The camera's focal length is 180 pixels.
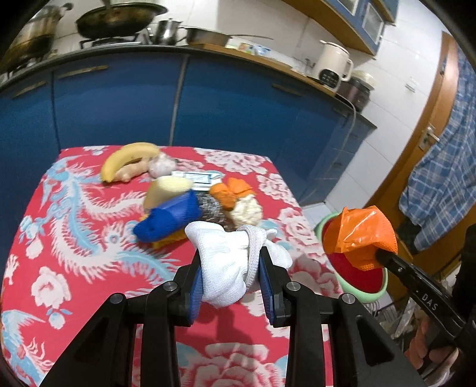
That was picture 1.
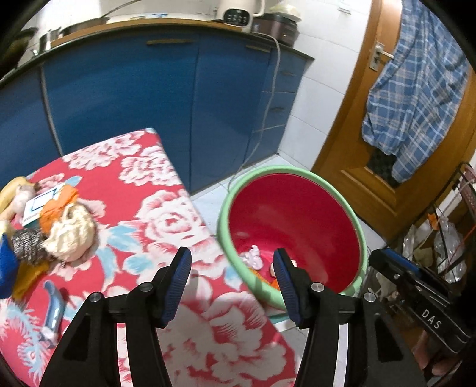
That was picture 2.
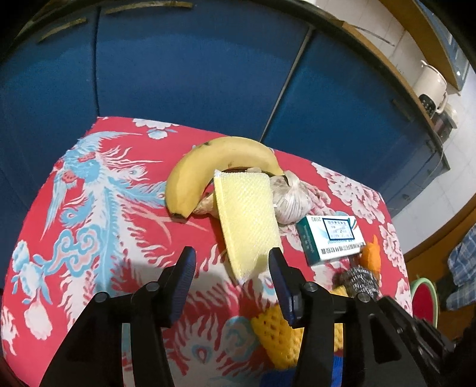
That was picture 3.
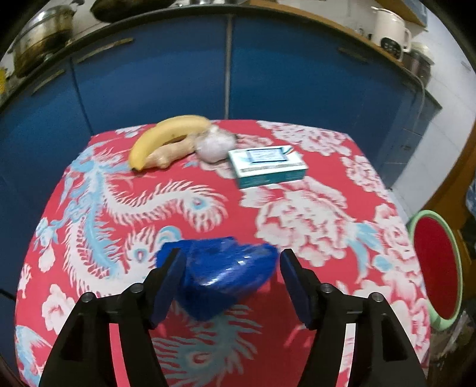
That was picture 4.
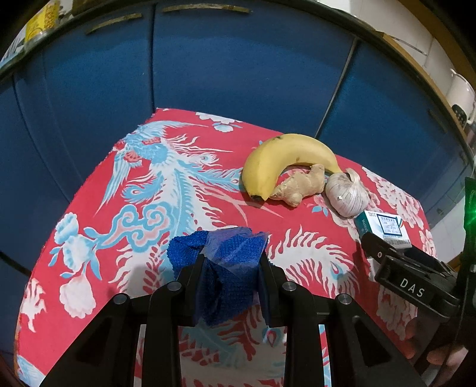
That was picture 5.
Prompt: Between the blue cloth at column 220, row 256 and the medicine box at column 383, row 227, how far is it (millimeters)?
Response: 185 mm

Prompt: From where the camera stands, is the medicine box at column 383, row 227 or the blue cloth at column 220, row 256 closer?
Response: the blue cloth

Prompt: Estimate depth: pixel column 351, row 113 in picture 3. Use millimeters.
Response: 345 mm

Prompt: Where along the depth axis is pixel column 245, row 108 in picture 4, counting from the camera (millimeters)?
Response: 441 mm

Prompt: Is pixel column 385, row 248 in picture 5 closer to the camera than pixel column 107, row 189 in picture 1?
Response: yes

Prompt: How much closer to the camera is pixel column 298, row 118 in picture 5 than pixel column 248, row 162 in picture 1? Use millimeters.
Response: 103 mm

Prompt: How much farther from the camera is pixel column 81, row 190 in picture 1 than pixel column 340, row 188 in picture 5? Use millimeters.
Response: 77 mm

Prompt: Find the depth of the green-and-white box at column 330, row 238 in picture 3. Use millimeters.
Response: 170 mm

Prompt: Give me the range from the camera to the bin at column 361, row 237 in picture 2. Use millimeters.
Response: 253 mm

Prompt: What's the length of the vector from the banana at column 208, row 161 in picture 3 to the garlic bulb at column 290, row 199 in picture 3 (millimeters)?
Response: 87 mm

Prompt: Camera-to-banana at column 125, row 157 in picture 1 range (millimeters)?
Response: 305 mm

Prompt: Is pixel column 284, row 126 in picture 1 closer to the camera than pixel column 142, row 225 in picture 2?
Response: no

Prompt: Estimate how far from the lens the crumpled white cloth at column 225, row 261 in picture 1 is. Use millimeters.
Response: 99 mm

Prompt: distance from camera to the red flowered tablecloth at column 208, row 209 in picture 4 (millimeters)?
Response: 193 mm

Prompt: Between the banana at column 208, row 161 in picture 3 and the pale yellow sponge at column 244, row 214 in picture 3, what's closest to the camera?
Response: the pale yellow sponge

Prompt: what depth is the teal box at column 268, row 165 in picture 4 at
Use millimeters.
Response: 209 mm

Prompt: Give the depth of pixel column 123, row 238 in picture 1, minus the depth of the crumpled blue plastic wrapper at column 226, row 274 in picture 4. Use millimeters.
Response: 103 mm

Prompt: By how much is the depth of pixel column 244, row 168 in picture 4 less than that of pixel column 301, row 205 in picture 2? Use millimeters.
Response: 163 mm

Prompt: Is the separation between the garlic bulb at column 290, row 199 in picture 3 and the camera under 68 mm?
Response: no

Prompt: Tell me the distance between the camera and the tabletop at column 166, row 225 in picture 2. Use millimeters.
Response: 197 mm

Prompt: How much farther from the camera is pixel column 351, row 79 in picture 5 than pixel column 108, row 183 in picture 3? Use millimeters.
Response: 94 mm

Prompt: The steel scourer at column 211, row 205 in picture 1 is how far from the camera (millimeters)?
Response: 235 mm

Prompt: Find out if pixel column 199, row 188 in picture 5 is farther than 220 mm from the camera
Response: no

